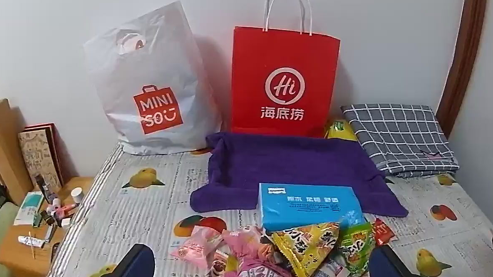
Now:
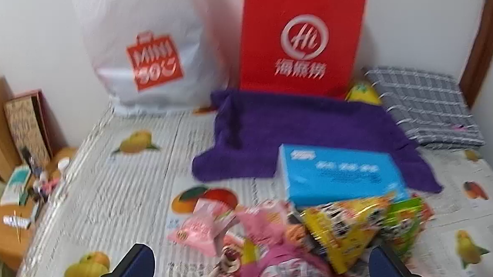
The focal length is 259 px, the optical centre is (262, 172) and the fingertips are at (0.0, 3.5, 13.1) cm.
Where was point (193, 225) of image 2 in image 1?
[190, 245]
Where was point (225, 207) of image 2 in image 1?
[215, 231]
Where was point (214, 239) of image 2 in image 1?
[206, 256]
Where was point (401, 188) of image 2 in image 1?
[357, 215]
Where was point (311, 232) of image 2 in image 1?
[279, 250]
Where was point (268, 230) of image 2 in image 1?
[246, 248]
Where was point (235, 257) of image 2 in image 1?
[222, 269]
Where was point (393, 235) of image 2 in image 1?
[350, 253]
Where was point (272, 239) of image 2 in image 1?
[250, 255]
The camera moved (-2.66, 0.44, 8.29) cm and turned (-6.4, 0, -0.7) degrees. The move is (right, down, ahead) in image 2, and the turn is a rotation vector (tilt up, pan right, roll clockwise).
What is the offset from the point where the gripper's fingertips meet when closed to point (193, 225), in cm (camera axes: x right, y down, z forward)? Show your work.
In image 1: (190, 245)
Lens distortion: too large to triangulate
Depth by eye ≈ 25.8 cm
Right of the camera ≈ -7.1 cm
Down from the camera ≈ 5.4 cm
Offset = (right, down, depth) − fingertips = (-7.1, 5.4, 25.8) − (0.0, 3.5, 13.1) = (-7.1, 1.9, 12.7) cm
Between the fingers? no
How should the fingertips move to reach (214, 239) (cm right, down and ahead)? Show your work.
In image 1: (206, 256)
Lens distortion: too large to triangulate
Depth by eye ≈ 25.2 cm
Right of the camera ≈ -4.8 cm
Down from the camera ≈ 6.8 cm
Offset = (right, down, depth) − fingertips = (-4.8, 6.8, 25.2) − (0.0, 3.5, 13.1) = (-4.8, 3.3, 12.1) cm
Between the fingers? no
